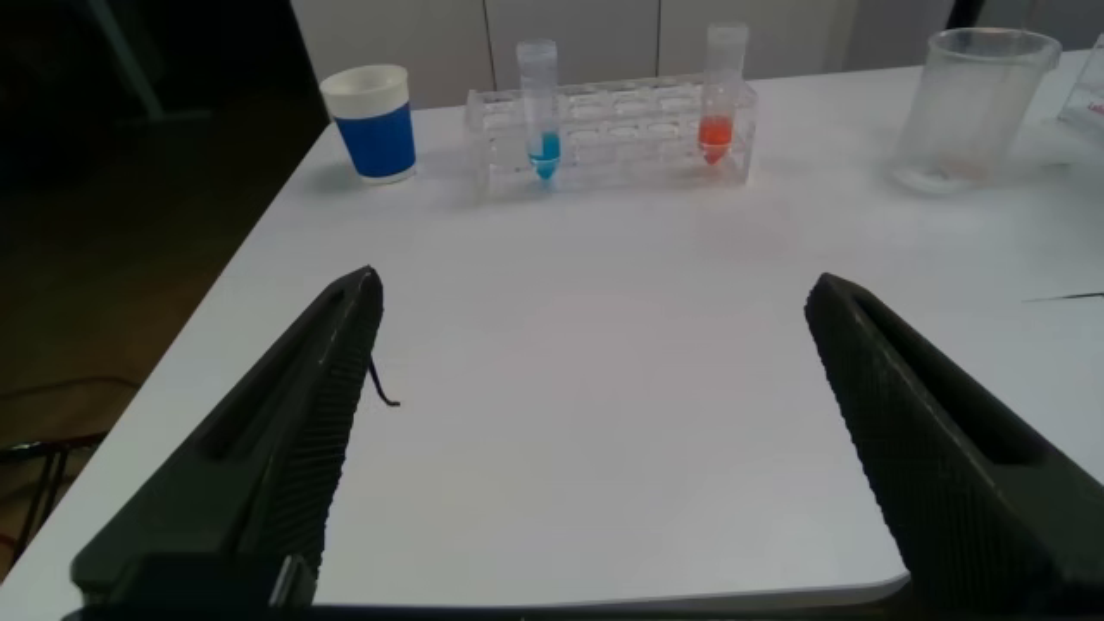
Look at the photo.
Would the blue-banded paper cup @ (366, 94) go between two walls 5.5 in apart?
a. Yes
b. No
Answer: a. Yes
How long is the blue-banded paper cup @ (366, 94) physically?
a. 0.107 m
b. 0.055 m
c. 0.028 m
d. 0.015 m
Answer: a. 0.107 m
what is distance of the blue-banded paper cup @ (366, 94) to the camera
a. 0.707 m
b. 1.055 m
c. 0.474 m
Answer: c. 0.474 m
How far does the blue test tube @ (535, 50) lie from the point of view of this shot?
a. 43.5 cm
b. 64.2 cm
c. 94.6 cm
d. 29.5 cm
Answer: a. 43.5 cm
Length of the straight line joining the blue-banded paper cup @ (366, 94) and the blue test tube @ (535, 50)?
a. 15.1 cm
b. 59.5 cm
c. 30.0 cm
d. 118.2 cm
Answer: a. 15.1 cm
